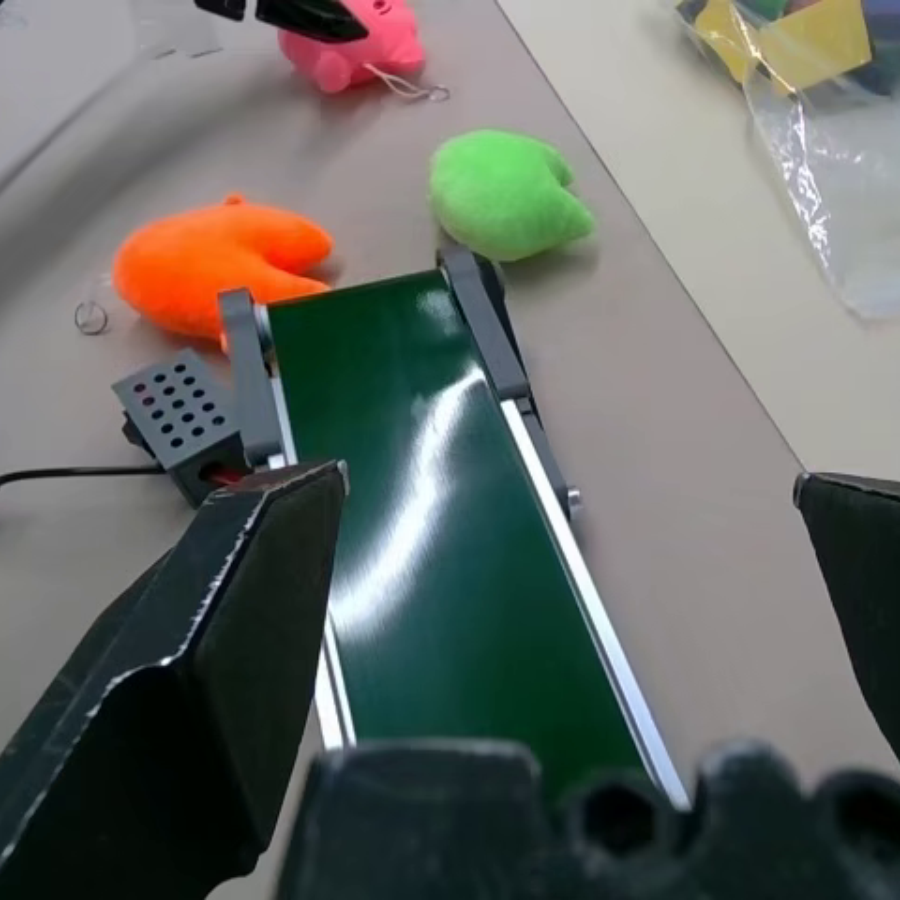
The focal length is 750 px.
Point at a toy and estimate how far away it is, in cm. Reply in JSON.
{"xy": [175, 267], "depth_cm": 34.8}
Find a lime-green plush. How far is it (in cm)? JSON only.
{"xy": [503, 201], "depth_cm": 37.4}
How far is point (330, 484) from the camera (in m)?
0.10
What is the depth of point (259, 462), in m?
0.27
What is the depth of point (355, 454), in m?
0.27
